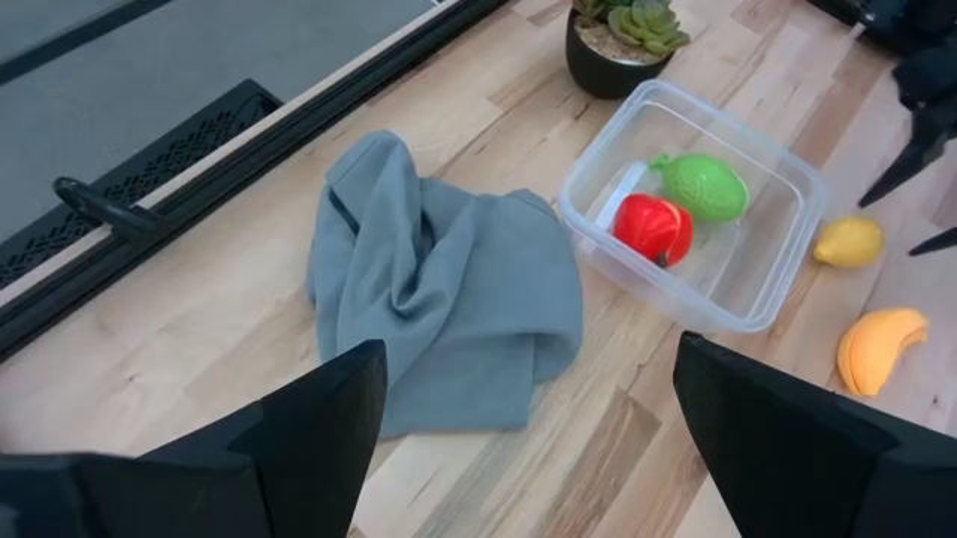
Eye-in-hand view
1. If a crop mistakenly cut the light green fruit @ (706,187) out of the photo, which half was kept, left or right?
Left
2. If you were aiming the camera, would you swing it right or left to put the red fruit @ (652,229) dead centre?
Right
